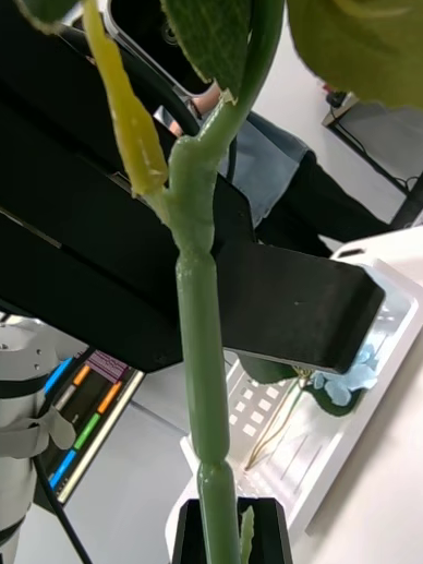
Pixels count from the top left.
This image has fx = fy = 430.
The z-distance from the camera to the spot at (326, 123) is 2375mm.
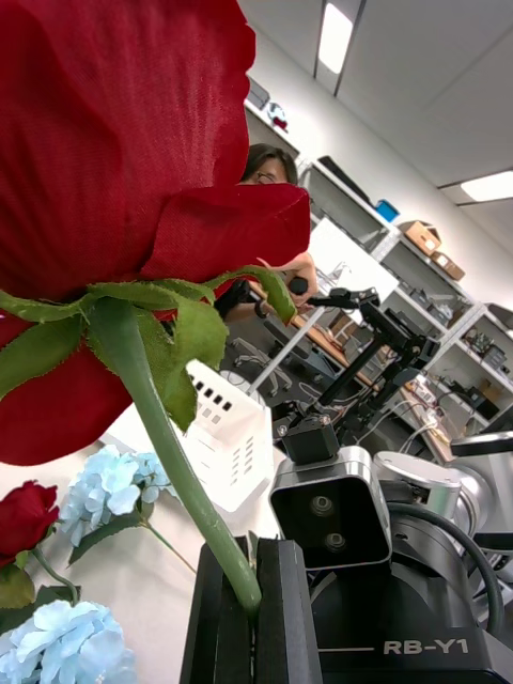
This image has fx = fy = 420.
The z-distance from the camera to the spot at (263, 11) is 4705mm.
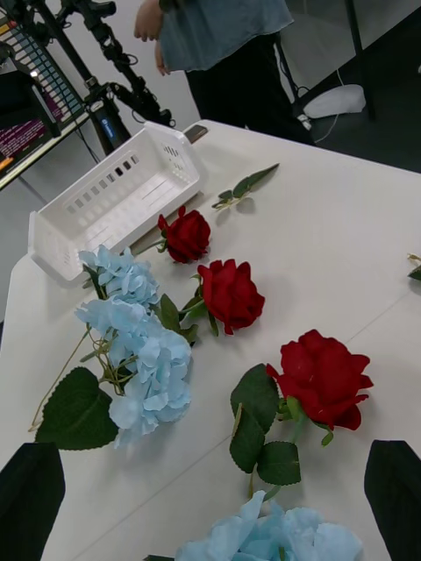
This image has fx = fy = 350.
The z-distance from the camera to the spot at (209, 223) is 615mm.
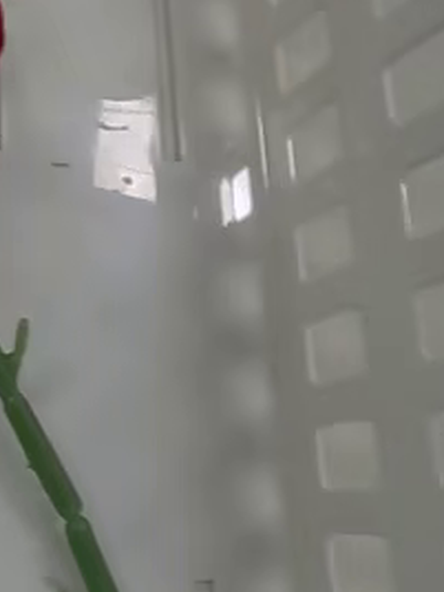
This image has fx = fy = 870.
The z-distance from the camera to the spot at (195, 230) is 218mm.
